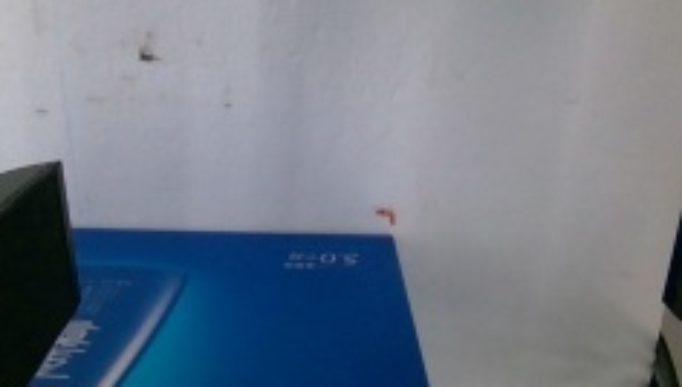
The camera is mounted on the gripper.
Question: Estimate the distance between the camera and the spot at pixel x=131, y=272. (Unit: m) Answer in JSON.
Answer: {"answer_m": 0.264}

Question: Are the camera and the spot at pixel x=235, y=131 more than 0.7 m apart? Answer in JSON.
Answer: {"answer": false}

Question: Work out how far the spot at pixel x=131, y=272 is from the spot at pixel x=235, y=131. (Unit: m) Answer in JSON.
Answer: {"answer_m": 0.080}

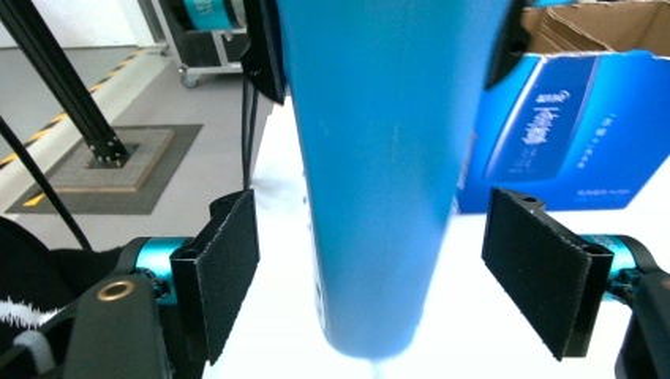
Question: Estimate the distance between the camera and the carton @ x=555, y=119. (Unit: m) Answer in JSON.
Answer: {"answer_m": 0.265}

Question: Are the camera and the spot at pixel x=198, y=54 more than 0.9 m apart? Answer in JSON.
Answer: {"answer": true}

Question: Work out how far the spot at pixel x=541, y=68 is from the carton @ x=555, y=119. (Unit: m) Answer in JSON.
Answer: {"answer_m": 0.049}

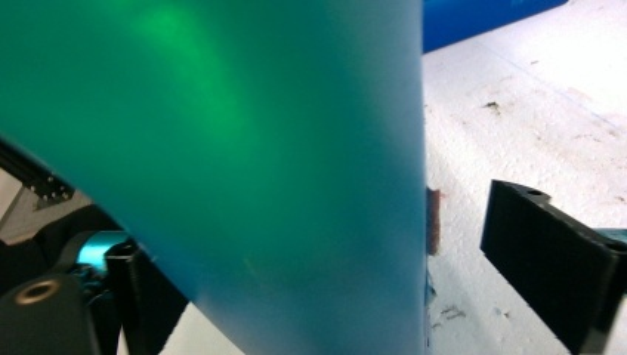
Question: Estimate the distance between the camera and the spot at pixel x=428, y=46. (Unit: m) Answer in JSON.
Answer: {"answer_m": 0.271}

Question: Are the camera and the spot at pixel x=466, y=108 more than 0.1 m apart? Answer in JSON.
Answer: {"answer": true}

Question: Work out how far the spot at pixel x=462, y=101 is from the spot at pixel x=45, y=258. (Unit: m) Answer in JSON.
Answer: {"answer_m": 0.353}

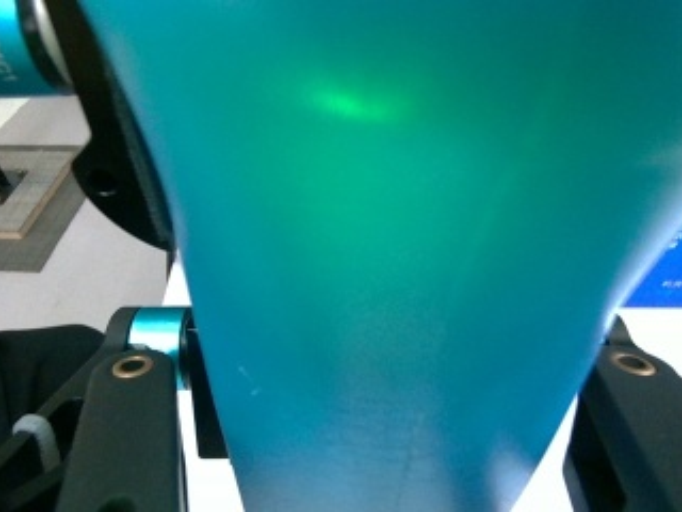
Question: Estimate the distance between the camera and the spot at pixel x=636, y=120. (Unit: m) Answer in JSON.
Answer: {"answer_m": 0.040}

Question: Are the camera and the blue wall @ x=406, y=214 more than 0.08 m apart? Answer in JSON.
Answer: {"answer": false}

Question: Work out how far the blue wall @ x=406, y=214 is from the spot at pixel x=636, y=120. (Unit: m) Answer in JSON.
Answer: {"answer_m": 0.020}

